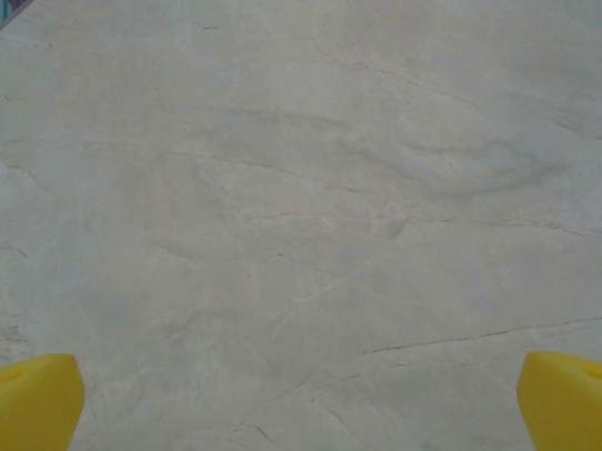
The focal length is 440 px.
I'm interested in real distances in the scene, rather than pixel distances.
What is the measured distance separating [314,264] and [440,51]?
155mm

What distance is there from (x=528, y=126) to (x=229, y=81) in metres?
0.152

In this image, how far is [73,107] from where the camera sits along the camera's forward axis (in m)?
0.223

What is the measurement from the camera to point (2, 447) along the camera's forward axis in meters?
0.071

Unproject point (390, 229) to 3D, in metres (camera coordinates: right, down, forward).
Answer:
(0.036, 0.001, 0.174)

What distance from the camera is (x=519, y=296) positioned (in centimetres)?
15.6

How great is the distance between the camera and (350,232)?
17.3 centimetres

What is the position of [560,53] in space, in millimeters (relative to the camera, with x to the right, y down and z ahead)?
(144, -95, 239)

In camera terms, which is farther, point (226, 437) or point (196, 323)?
point (196, 323)

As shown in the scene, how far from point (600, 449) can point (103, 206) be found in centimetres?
17.9

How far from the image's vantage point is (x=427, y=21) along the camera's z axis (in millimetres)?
261

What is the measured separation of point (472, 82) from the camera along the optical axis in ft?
0.740

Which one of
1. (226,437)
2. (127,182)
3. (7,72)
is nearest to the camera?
(226,437)

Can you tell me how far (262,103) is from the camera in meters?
0.220

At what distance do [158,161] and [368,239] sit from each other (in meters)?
0.102

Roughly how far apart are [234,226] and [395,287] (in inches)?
2.65

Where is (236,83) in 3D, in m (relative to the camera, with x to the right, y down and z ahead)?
(-0.035, -0.076, 0.230)

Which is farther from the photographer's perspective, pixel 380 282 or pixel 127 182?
pixel 127 182

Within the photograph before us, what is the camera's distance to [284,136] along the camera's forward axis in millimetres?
206

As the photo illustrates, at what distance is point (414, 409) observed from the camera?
0.135 m

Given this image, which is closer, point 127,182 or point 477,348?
point 477,348

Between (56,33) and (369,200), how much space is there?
0.227 m

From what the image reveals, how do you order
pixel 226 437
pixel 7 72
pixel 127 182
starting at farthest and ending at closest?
pixel 7 72 > pixel 127 182 > pixel 226 437
